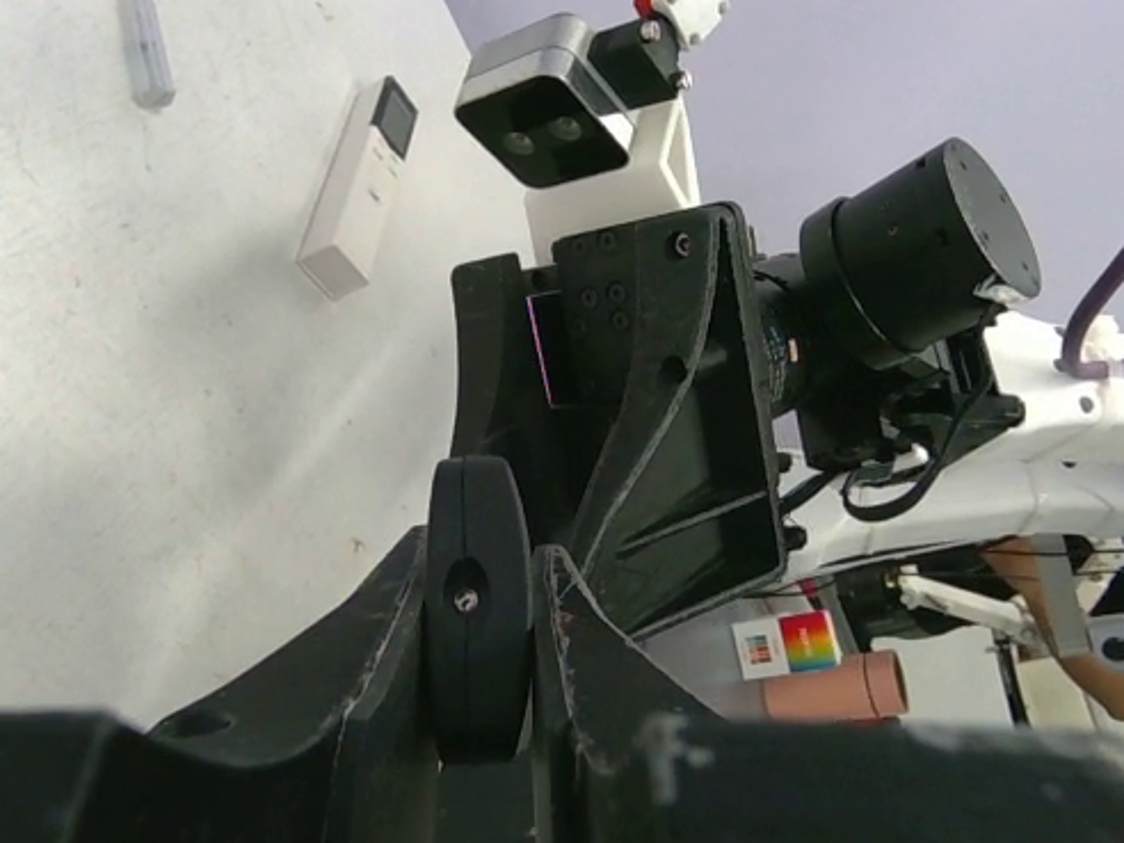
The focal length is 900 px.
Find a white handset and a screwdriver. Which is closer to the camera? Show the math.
White handset: at (352, 181), depth ≈ 45.2 cm
Screwdriver: at (142, 33), depth ≈ 36.6 cm
Depths: 36.6 < 45.2
Closer to the camera: screwdriver
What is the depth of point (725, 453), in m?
0.241
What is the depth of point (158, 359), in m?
0.342
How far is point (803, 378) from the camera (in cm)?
30.1
